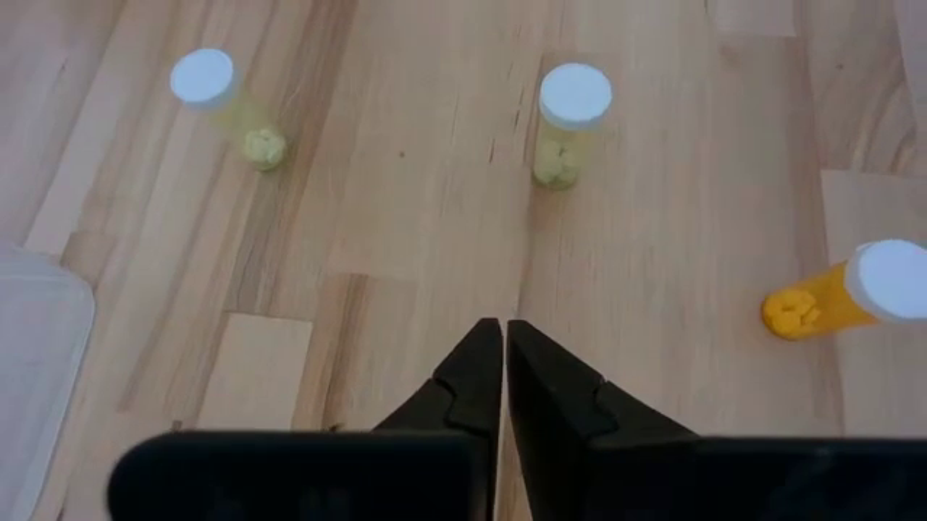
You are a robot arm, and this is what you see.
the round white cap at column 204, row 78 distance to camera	7.4 inches
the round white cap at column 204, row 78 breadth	1.1 inches
